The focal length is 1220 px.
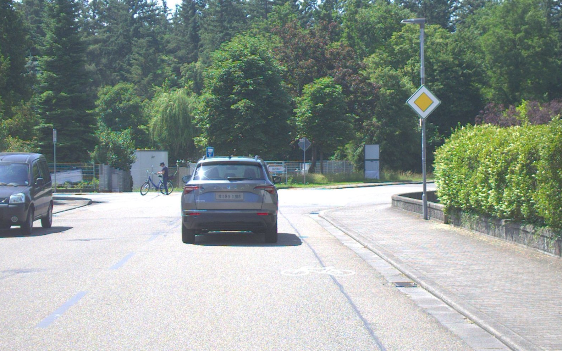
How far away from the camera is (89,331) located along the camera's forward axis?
424 inches

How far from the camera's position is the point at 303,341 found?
1025 centimetres

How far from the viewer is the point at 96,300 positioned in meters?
13.1

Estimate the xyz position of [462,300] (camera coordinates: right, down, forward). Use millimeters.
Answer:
(1953, 1337, 13095)

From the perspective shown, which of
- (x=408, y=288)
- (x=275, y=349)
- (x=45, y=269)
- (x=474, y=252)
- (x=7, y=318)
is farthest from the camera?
(x=474, y=252)

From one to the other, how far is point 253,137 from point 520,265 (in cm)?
5949

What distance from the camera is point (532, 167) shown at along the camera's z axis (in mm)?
18649

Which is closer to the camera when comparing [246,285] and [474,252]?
[246,285]

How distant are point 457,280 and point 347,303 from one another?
8.76ft

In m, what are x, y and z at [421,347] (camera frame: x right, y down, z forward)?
(1.15, 1.41, 10.00)

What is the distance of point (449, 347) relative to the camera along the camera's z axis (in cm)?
1003

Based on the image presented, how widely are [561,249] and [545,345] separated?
7482mm

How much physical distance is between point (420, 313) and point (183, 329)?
2730 mm

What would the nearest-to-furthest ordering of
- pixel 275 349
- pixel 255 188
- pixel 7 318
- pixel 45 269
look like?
pixel 275 349, pixel 7 318, pixel 45 269, pixel 255 188

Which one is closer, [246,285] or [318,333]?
[318,333]

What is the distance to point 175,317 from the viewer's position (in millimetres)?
11758

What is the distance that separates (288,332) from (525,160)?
9.15 meters

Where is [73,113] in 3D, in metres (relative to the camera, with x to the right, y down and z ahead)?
(-12.14, -3.58, 70.87)

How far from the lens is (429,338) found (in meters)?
10.6

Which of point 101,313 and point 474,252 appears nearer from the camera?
point 101,313

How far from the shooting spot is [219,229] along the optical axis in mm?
22118

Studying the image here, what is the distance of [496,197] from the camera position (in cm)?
2125

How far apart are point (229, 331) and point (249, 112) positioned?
212 ft
